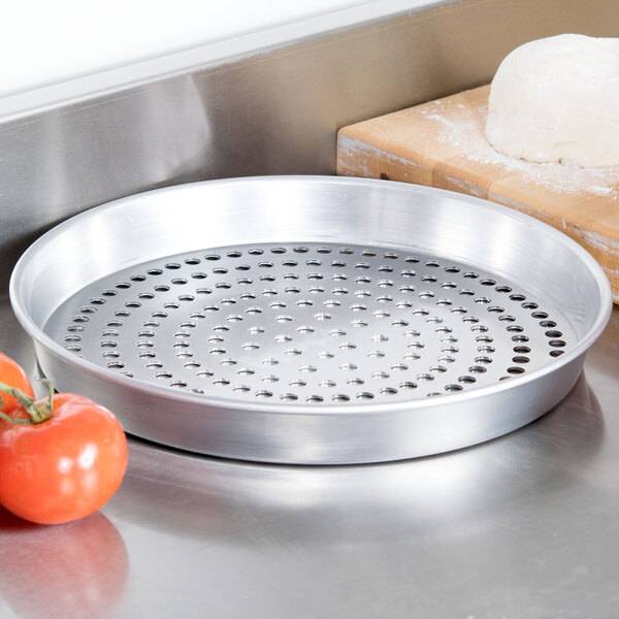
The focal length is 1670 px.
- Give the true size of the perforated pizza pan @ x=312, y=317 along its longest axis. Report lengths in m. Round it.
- I make the perforated pizza pan @ x=312, y=317 about 0.37 m.
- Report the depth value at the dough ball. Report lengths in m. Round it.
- 1.19 m or so.
